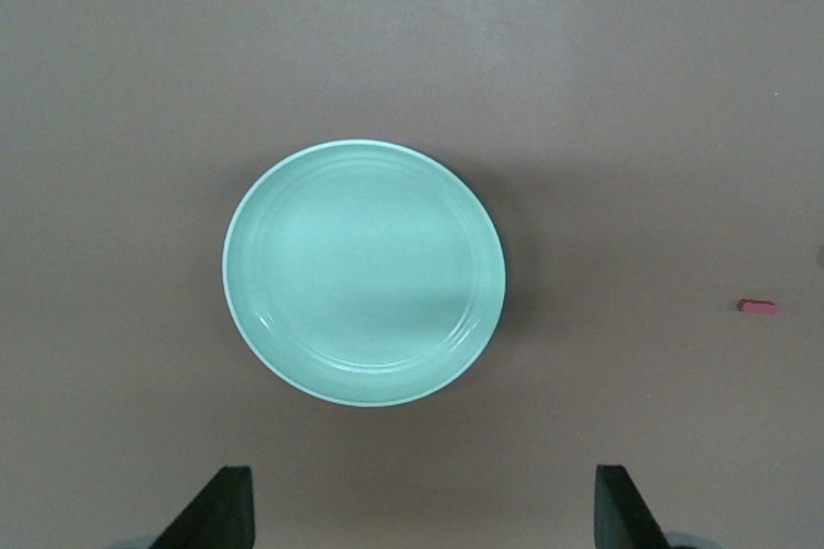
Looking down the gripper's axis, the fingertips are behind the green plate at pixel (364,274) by 27 cm.
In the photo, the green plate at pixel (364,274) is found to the left of the gripper.
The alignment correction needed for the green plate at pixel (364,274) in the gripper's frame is 6 cm left and 3 cm up.
